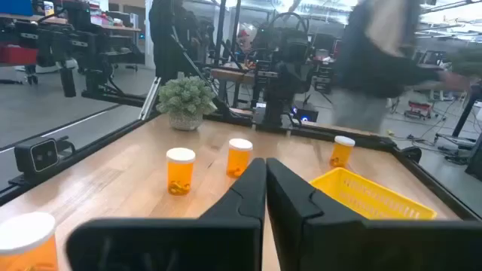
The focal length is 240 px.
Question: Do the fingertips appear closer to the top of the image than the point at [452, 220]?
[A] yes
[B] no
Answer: [A] yes

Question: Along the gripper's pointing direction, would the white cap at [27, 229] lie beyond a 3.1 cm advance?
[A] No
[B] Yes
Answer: [B] Yes

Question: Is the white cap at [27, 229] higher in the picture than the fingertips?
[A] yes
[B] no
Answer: [B] no

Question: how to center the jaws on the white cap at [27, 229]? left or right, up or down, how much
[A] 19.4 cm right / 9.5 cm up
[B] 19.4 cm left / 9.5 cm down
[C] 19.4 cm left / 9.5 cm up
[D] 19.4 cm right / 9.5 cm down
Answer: [B] 19.4 cm left / 9.5 cm down

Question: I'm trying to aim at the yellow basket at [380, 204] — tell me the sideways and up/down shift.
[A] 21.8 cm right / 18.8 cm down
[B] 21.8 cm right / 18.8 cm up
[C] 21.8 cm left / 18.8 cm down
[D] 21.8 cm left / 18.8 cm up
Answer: [A] 21.8 cm right / 18.8 cm down

